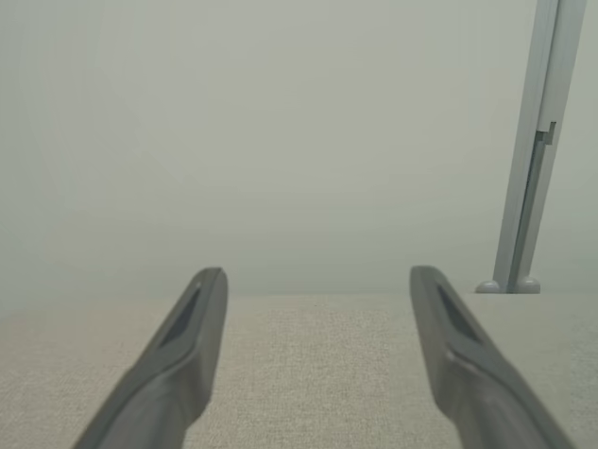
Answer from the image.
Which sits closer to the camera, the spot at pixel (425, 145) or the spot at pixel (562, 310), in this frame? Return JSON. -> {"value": "spot at pixel (562, 310)"}
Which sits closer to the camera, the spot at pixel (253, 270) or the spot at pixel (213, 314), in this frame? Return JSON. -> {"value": "spot at pixel (213, 314)"}
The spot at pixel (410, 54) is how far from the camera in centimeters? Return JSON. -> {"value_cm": 65.6}
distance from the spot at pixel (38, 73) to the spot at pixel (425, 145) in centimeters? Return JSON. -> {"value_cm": 56.6}
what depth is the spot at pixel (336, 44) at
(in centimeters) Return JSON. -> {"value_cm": 65.5}
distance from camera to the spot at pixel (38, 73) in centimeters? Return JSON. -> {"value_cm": 67.4}
